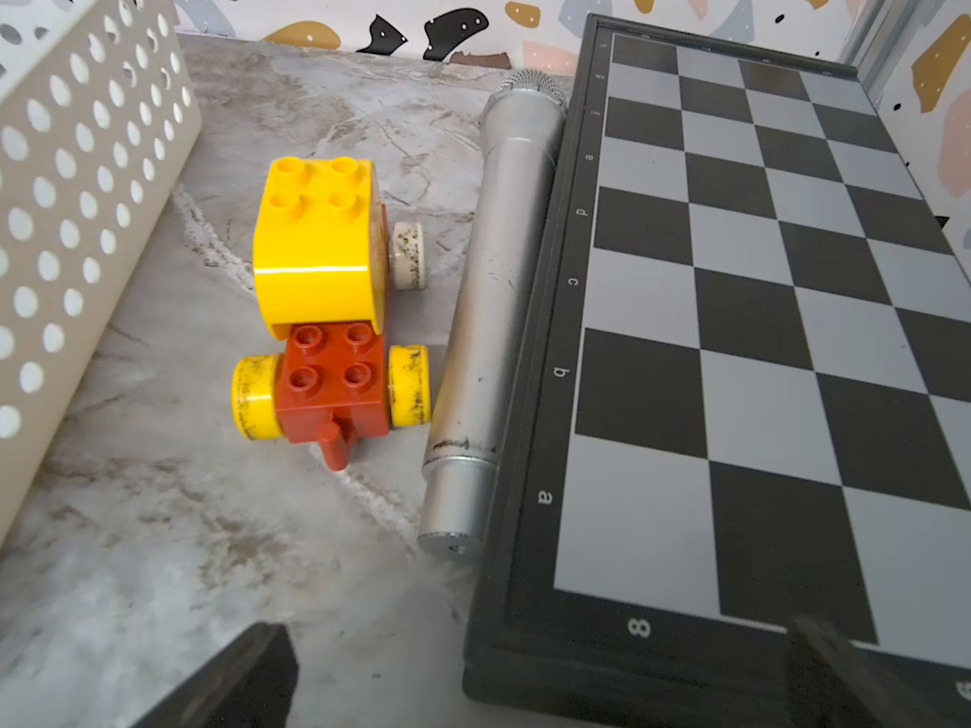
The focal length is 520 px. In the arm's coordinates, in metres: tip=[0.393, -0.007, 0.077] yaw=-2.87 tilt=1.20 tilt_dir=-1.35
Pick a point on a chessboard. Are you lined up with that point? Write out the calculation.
Chessboard: pixel (539, 643)
Going straight down, the gripper lands at: (528, 678)
Error right in the image ≈ 0.003 m
Error up in the image ≈ 0.006 m
Image right, in the arm's axes = (cos(yaw), sin(yaw)) = (cos(-2.87), sin(-2.87)) = (-0.963, -0.268)
Image up, in the arm's axes = (-sin(yaw), cos(yaw)) = (0.268, -0.963)
Move = error right · image right + error up · image up = 0.003 · (-0.963, -0.268) + 0.006 · (0.268, -0.963) = (-0.001, -0.007) m
Goal = tip + move = (0.393, -0.007) + (-0.001, -0.007) = (0.392, -0.014) m
Length of the move = √((-0.001)² + (-0.007)²) = 0.007 m
Lined up (within 0.02 m)? 0.007 < 0.02, so yes
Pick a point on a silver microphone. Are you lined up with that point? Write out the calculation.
Silver microphone: pixel (492, 307)
Going straight down, the gripper lands at: (528, 678)
Error right in the image ≈ -0.015 m
Error up in the image ≈ 0.110 m
Image right, in the arm's axes = (cos(yaw), sin(yaw)) = (cos(-2.87), sin(-2.87)) = (-0.963, -0.268)
Image up, in the arm's axes = (-sin(yaw), cos(yaw)) = (0.268, -0.963)
Move = error right · image right + error up · image up = -0.015 · (-0.963, -0.268) + 0.110 · (0.268, -0.963) = (0.044, -0.102) m
Goal = tip + move = (0.393, -0.007) + (0.044, -0.102) = (0.437, -0.109) m
Length of the move = √(0.044² + (-0.102)²) = 0.111 m
Lined up (within 0.02 m)? 0.111 ≥ 0.02, so no
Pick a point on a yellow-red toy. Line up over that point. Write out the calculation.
Yellow-red toy: pixel (323, 307)
Going straight down, the gripper lands at: (528, 678)
Error right in the image ≈ -0.064 m
Error up in the image ≈ 0.085 m
Image right, in the arm's axes = (cos(yaw), sin(yaw)) = (cos(-2.87), sin(-2.87)) = (-0.963, -0.268)
Image up, in the arm's axes = (-sin(yaw), cos(yaw)) = (0.268, -0.963)
Move = error right · image right + error up · image up = -0.064 · (-0.963, -0.268) + 0.085 · (0.268, -0.963) = (0.084, -0.065) m
Goal = tip + move = (0.393, -0.007) + (0.084, -0.065) = (0.477, -0.072) m
Length of the move = √(0.084² + (-0.065)²) = 0.106 m
Lined up to begin with (within 0.02 m)? 0.106 ≥ 0.02, so no
